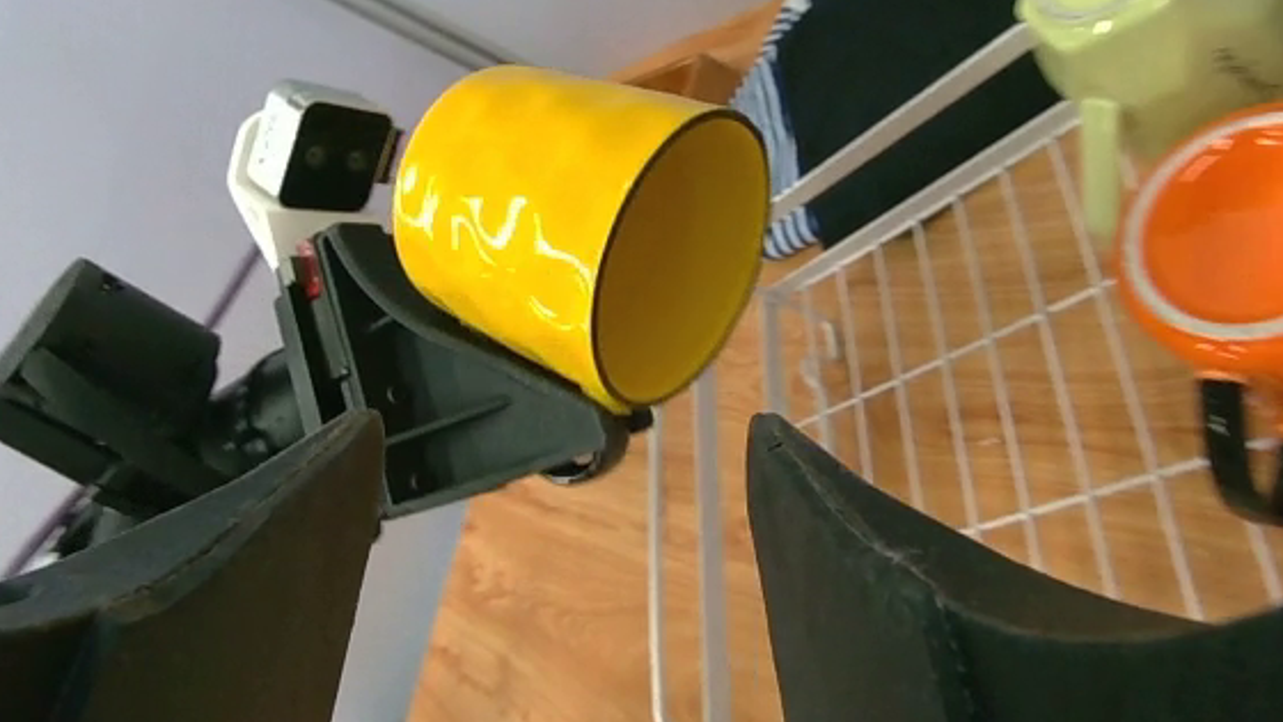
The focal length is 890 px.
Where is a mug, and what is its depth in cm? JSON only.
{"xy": [585, 218], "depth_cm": 22.1}
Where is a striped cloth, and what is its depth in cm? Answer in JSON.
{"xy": [761, 83], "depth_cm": 68.4}
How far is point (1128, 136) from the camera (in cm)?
30.8
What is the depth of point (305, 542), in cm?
11.1
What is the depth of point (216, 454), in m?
0.342
